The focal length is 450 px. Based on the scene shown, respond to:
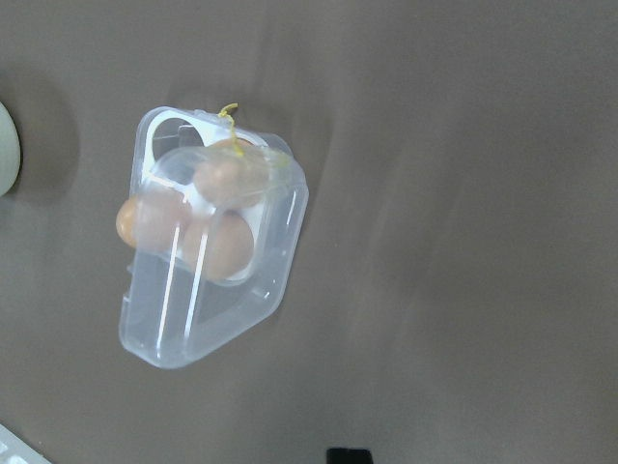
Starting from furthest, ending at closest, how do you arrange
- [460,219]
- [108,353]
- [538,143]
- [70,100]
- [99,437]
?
[99,437]
[108,353]
[70,100]
[460,219]
[538,143]

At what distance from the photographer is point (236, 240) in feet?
0.89

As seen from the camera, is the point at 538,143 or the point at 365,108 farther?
the point at 365,108

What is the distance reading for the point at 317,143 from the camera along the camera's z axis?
11.23 inches

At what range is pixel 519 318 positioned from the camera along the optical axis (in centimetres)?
26.2

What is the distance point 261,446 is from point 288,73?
0.28 meters

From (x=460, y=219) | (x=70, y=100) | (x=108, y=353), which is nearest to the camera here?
(x=460, y=219)

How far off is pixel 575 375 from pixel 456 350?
6.6 centimetres

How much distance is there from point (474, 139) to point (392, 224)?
2.70 inches

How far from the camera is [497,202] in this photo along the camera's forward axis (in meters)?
0.25

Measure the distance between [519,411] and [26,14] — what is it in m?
0.46

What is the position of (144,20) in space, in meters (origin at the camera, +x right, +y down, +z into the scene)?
(-0.117, -0.147, 0.314)

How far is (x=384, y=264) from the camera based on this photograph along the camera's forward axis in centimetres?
28.6

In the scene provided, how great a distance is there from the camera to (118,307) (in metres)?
0.39

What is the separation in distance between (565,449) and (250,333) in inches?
8.60

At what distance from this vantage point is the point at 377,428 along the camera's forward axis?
31.6 cm

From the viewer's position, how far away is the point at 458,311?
27.5 centimetres

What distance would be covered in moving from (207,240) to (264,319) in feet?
0.33

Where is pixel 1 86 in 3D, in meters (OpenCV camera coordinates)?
(-0.265, -0.124, 0.381)

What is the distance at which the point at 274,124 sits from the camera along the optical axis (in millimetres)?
293

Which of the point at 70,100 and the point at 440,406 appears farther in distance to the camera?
the point at 70,100

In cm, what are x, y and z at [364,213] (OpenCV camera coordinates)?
(3.5, -1.1, 28.4)

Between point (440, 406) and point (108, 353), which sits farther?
point (108, 353)
